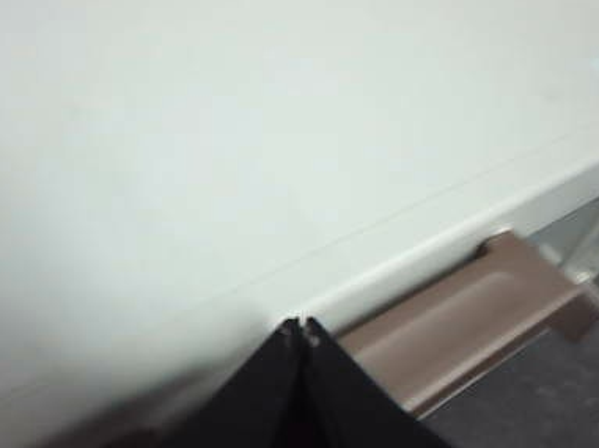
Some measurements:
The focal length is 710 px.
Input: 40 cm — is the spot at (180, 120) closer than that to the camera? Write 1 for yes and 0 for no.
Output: 1
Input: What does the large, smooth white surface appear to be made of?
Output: Painted metal or plastic
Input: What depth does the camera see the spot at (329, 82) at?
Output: Around 23.2 cm
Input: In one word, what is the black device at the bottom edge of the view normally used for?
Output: Grasping
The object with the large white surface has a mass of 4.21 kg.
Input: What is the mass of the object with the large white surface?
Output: The object with the large white surface has a mass of 4.21 kg.
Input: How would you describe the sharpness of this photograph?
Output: The photograph is noticeably blurry, with few crisp details.
